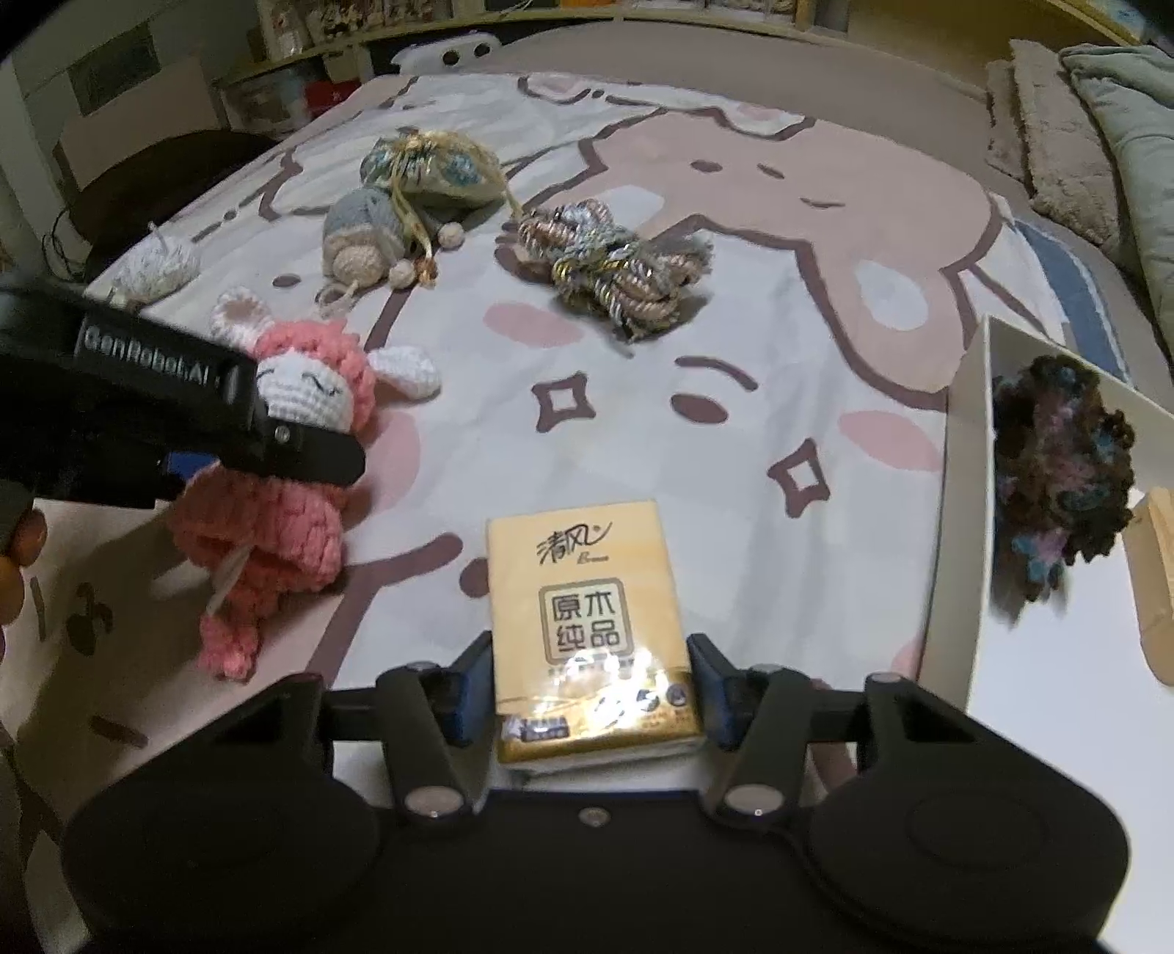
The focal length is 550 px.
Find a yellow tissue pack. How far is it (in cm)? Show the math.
Location: (593, 684)
Endpoints: (493, 649), (680, 624)
Span in the image = √((680 − 493)² + (649 − 624)²) = 189 px
Actual span ≈ 4.5 cm
Distance from the camera = focal length × actual span / span in the image = 550 × 4.5 / 189 = 13.1 cm
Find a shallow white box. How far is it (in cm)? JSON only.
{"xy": [1057, 674], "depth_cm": 14.3}
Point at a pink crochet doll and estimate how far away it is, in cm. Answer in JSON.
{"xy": [263, 531], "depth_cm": 14.1}
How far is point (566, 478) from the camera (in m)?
0.198
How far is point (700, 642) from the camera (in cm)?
12.7
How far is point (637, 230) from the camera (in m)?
0.283
